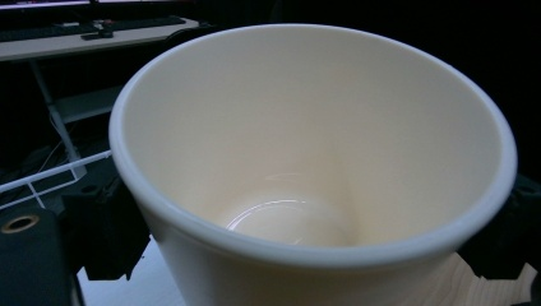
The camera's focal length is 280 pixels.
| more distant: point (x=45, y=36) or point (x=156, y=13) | point (x=156, y=13) |
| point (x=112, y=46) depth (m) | 1.33 |
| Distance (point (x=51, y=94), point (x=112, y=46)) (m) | 0.50 |
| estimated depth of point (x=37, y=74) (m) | 1.43 |
